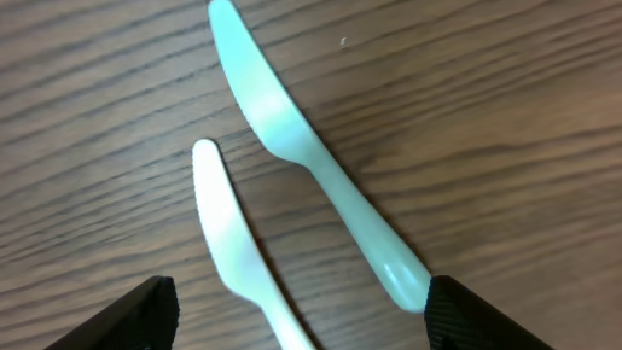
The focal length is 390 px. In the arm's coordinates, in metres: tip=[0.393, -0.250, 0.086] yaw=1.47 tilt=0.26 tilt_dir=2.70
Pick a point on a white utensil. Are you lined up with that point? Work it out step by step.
White utensil: at (242, 267)
Where the gripper would land: (279, 189)
Error right in the image ~ -0.018 m
Error up in the image ~ -0.036 m
Image right, in the arm's axes = (cos(yaw), sin(yaw)) = (cos(1.47), sin(1.47)) = (0.101, 0.995)
Image up, in the arm's axes = (-sin(yaw), cos(yaw)) = (-0.995, 0.101)
Move = error right * image right + error up * image up = -0.018 * (0.101, 0.995) + (-0.036) * (-0.995, 0.101) = (0.034, -0.022) m
Goal = tip + move = (0.393, -0.250) + (0.034, -0.022) = (0.427, -0.272) m
Distance to move = sqrt(0.034**2 + (-0.022)**2) = 0.040 m
Lined up (within 0.02 m)? 0.040 >= 0.02, so no
